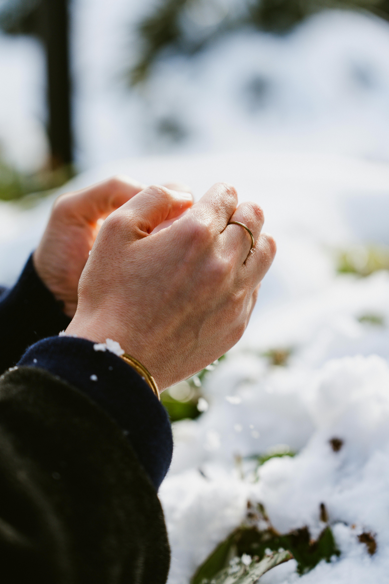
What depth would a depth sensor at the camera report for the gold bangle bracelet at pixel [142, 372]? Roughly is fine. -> about 34 cm
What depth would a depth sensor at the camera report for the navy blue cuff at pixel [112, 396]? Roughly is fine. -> about 32 cm
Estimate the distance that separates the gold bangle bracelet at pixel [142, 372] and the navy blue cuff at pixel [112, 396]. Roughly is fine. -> about 3 cm
